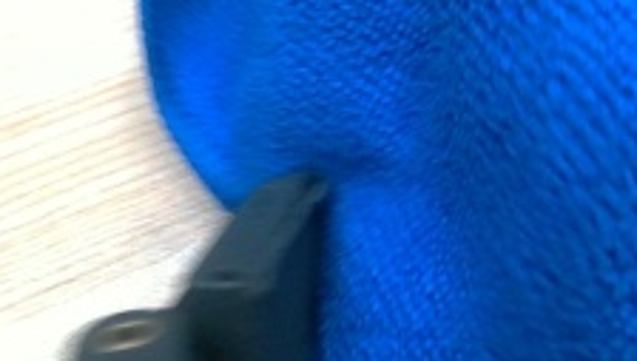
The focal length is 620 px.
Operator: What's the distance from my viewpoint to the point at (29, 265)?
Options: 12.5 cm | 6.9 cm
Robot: 12.5 cm
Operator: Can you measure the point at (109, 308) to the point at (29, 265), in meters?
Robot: 0.019 m.
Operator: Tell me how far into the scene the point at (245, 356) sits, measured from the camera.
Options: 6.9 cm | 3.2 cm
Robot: 6.9 cm
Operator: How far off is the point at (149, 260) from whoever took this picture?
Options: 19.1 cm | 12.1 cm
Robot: 12.1 cm
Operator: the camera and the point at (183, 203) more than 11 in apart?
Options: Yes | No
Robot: No
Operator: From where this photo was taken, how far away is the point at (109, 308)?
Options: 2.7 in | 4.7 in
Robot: 4.7 in
